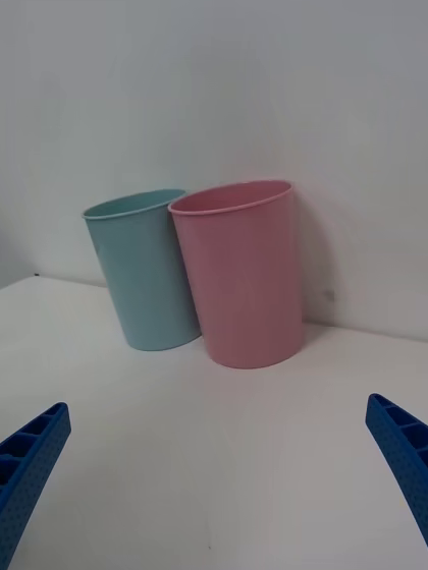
Distance from the surface at (69, 258) to the surface at (392, 531)?
1: 52 cm
2: 151 cm
3: 89 cm
Answer: 3
Distance from the surface at (145, 6) to the surface at (386, 130)?
1: 173 cm
2: 39 cm
3: 82 cm
Answer: 2
Distance from the surface at (397, 257) to the surface at (360, 301)?
1: 46 cm
2: 15 cm
3: 9 cm
4: 26 cm
Answer: 3
Where along the depth axis is the surface at (360, 301), counting from the camera?
1: 17 cm
2: 57 cm
3: 9 cm
4: 31 cm
Answer: 2
Given the surface at (386, 130) and the surface at (392, 531), return the one closer to the camera.
1: the surface at (386, 130)
2: the surface at (392, 531)
Answer: 2
Taking 97 cm as the threshold, is the surface at (397, 257) beyond it from the camera?
1: Yes
2: No
Answer: 2
Find the depth of the surface at (272, 556).
1: 30 cm
2: 47 cm
Answer: 1
Say the depth of the surface at (69, 258).
1: 160 cm
2: 99 cm
Answer: 2
